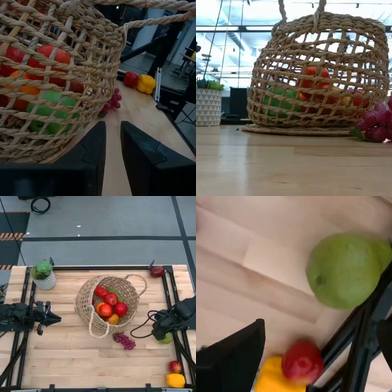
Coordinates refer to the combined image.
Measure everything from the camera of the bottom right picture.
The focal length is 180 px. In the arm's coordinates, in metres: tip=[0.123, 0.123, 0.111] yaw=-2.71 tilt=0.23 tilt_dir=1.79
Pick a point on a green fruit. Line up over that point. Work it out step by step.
Green fruit: pixel (346, 270)
Where the gripper would land: (321, 270)
Offset right in the picture ≈ 0.022 m
Offset up in the picture ≈ 0.004 m
Picture right, in the arm's axes = (cos(yaw), sin(yaw)) = (cos(-2.71), sin(-2.71)) = (-0.908, -0.418)
Picture up, in the arm's axes = (-sin(yaw), cos(yaw)) = (0.418, -0.908)
Move = offset right · picture right + offset up · picture up = 0.022 · (-0.908, -0.418) + 0.004 · (0.418, -0.908) = (-0.018, -0.013) m
New position = tip + move = (0.123, 0.123) + (-0.018, -0.013) = (0.105, 0.110) m
Distance to move = √((-0.018)² + (-0.013)²) = 0.022 m
Lined up before the move (within 0.02 m)? 0.022 ≥ 0.02, so no
